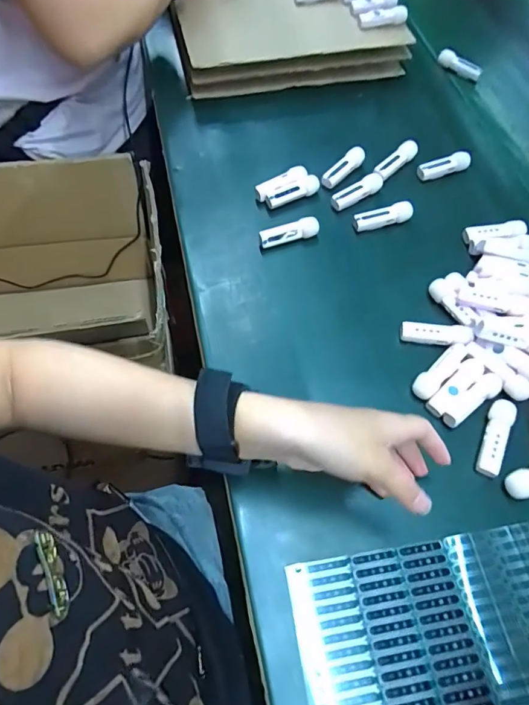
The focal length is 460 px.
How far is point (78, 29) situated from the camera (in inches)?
19.38

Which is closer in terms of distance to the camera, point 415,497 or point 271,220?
point 415,497

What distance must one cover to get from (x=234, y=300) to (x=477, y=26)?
4.029 feet

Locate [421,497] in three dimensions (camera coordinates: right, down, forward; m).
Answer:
(0.101, 0.093, 0.293)

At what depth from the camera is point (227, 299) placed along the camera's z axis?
0.45 m

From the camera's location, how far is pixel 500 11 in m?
1.16

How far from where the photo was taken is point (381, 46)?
0.59m

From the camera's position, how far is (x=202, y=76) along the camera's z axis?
57.9 cm

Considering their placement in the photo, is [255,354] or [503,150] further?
[503,150]

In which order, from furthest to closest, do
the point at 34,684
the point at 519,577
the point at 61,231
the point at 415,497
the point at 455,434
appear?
the point at 61,231 > the point at 455,434 > the point at 519,577 > the point at 415,497 > the point at 34,684

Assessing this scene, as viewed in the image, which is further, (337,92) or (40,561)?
(337,92)

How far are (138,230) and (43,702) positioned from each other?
2.355 feet

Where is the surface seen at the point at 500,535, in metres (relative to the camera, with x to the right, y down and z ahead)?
(0.181, 0.140, 0.350)

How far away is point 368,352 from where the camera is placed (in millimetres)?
428

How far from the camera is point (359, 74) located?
0.62 metres

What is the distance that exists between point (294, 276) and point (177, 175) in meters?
0.20

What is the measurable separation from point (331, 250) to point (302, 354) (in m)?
0.13

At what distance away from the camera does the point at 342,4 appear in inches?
25.04

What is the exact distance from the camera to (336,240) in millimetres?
491

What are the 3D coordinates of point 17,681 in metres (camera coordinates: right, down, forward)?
(-0.087, 0.115, 0.159)

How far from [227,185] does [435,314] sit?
271 millimetres

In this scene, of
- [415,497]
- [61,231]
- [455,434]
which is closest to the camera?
[415,497]

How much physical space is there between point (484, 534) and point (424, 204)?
1.147 feet
